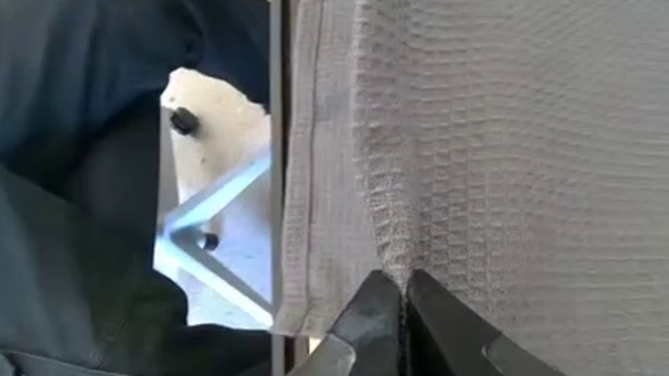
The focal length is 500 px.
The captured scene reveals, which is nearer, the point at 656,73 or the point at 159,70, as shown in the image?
the point at 656,73

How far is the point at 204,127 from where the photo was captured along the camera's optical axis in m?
1.296

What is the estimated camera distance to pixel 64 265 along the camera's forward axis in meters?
0.453

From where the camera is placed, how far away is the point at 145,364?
1.427 ft

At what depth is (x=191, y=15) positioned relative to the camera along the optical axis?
1.761 ft

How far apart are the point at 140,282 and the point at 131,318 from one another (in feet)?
0.121

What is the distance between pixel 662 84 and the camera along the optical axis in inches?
6.20

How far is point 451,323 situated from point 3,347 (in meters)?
0.500

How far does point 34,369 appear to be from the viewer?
439 millimetres

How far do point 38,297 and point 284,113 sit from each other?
1.087 feet

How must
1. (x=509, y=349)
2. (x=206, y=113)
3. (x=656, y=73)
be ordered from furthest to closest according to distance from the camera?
(x=206, y=113)
(x=656, y=73)
(x=509, y=349)

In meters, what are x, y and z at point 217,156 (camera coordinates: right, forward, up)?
(-0.294, 1.269, 0.079)

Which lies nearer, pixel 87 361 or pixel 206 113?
pixel 87 361

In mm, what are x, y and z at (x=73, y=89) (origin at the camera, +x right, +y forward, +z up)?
(-251, 491, 95)

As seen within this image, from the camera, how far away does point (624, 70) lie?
158 millimetres

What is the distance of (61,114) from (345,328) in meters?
0.506

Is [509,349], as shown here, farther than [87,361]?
No

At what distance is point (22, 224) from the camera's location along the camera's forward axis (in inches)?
17.81

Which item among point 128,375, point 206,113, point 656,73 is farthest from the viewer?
point 206,113

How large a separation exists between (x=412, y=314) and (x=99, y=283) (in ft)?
1.445

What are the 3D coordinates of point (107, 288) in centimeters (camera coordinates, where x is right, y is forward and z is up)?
(-20.7, 45.7, -9.2)

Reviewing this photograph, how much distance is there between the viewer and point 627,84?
0.157 m

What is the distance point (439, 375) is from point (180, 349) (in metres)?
0.435
